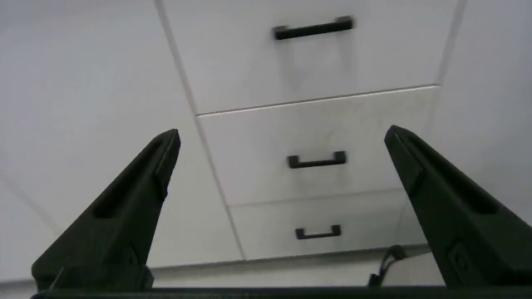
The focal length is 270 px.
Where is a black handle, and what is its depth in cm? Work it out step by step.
Location: (342, 24)
Opposite edges: (274, 34), (353, 22)
Span in pixels = sqrt((353 - 274)^2 + (34 - 22)^2) = 80 px
Actual span: about 9.7 cm
Distance = focal length * actual span / span in pixels = 270 * 9.7 / 80 = 32.7 cm
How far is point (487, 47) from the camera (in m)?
0.372
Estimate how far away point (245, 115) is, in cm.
41.7
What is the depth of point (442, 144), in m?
0.464
